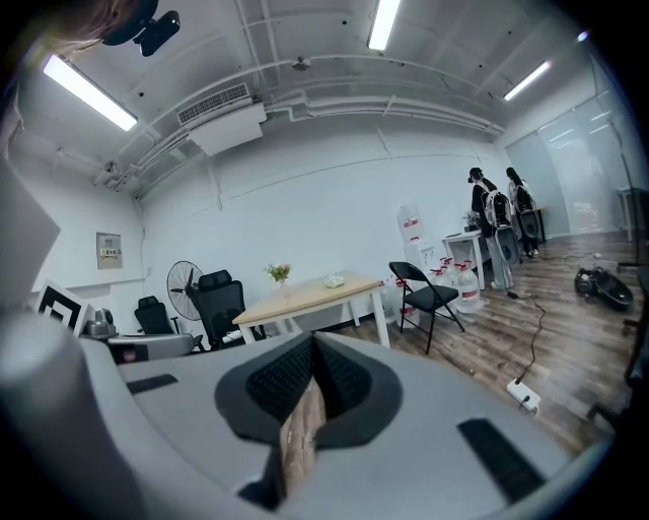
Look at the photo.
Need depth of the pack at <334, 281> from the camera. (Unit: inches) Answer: The distance between the lens and the pack at <334, 281> is 41.9 inches.
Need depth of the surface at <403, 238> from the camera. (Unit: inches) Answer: The distance between the lens and the surface at <403, 238> is 73.7 inches.
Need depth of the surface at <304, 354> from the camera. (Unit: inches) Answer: The distance between the lens and the surface at <304, 354> is 3.7 inches.
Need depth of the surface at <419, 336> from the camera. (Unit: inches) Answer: The distance between the lens and the surface at <419, 336> is 47.3 inches.
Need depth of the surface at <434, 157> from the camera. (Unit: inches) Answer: The distance between the lens and the surface at <434, 157> is 75.2 inches.
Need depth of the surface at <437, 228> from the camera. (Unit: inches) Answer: The distance between the lens and the surface at <437, 228> is 74.6 inches.
